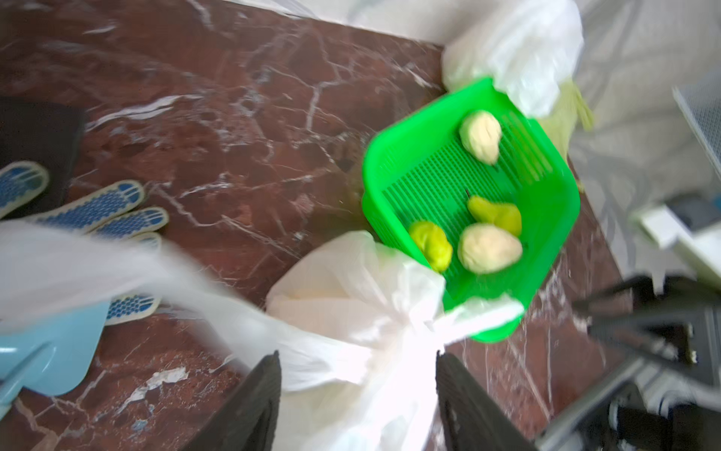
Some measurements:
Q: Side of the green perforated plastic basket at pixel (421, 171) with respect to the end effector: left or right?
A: right
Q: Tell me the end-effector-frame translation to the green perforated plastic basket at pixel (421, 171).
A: right 10.9 centimeters, down 3.4 centimeters and forward 36.6 centimeters
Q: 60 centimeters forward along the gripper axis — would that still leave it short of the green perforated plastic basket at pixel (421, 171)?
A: no
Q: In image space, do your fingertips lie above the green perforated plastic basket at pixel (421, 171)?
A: no
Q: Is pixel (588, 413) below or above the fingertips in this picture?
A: below
